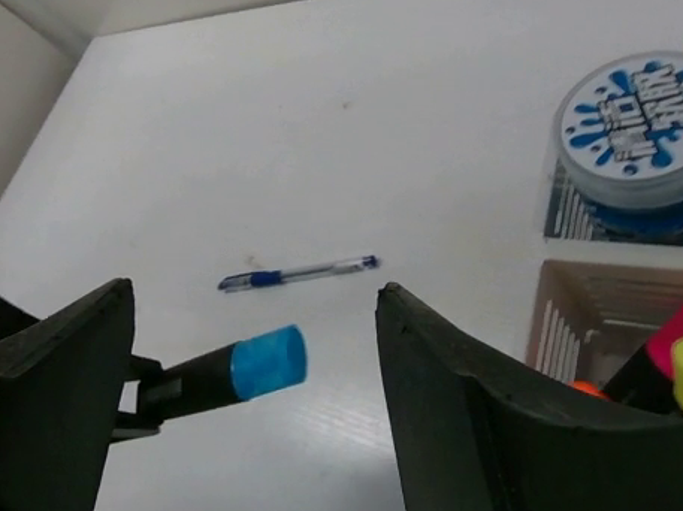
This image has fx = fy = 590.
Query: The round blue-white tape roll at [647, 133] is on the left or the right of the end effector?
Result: right
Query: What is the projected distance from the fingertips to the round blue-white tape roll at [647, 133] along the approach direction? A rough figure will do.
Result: 89 mm
